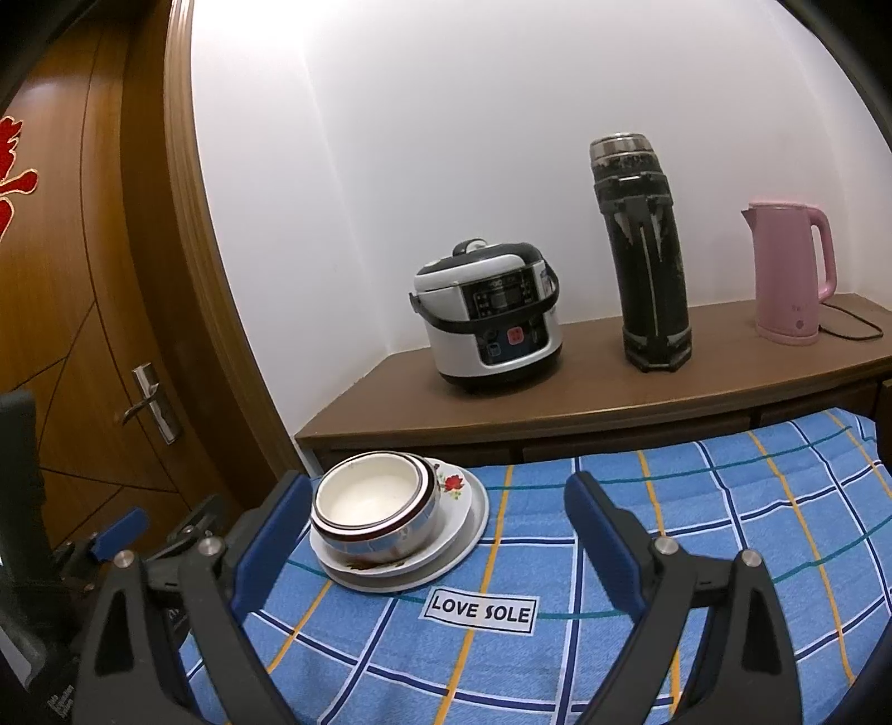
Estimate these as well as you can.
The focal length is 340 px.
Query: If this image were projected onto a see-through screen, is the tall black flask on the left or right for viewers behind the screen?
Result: Left
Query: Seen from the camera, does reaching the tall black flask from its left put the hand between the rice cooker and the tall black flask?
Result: Yes
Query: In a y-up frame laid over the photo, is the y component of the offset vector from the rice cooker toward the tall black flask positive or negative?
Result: Positive
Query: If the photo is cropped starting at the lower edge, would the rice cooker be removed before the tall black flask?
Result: Yes
